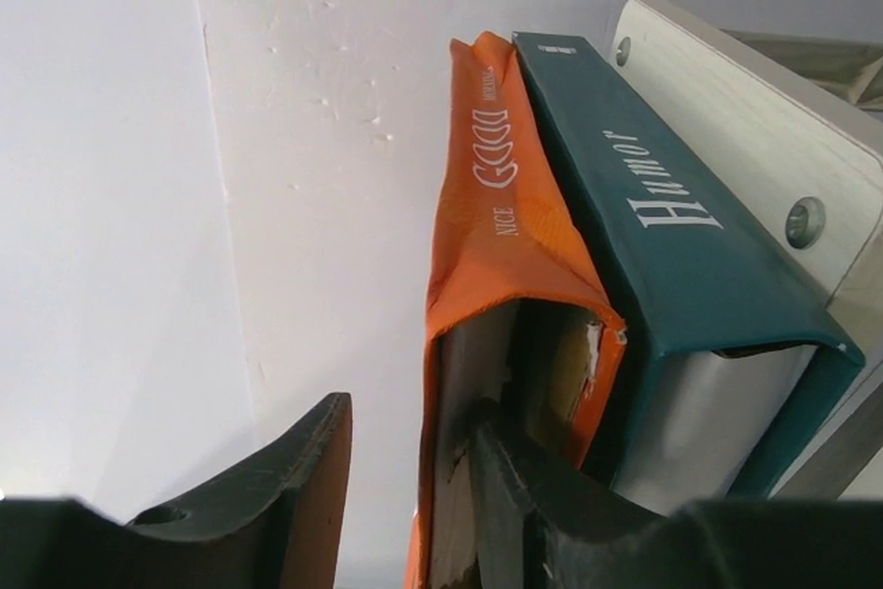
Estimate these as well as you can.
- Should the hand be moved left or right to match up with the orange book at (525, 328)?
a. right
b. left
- a
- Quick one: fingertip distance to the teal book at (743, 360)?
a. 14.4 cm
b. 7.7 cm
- b
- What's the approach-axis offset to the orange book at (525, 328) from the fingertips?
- 0.6 cm
